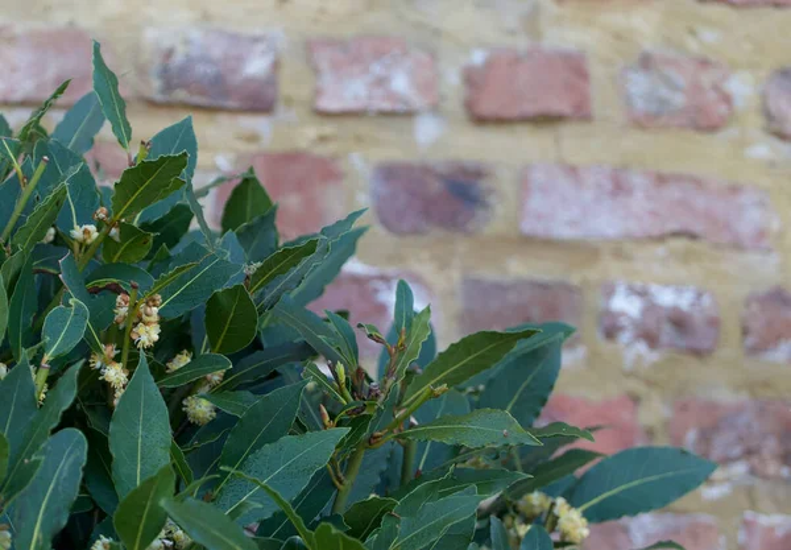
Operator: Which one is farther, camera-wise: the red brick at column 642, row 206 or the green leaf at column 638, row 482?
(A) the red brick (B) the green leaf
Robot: (A) the red brick
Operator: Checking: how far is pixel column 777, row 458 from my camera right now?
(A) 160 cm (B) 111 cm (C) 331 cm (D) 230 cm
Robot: (B) 111 cm
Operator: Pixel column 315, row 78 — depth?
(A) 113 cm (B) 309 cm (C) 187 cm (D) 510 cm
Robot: (A) 113 cm
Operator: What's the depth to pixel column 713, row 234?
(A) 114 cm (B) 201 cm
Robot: (A) 114 cm
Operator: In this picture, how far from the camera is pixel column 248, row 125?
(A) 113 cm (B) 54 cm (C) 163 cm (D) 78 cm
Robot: (A) 113 cm
